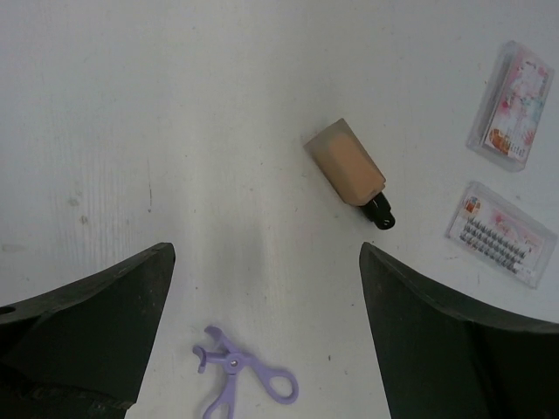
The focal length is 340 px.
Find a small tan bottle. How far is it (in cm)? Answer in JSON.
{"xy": [336, 150], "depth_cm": 27.5}
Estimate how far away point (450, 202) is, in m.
0.335
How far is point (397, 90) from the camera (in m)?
0.321
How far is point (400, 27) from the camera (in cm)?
32.2
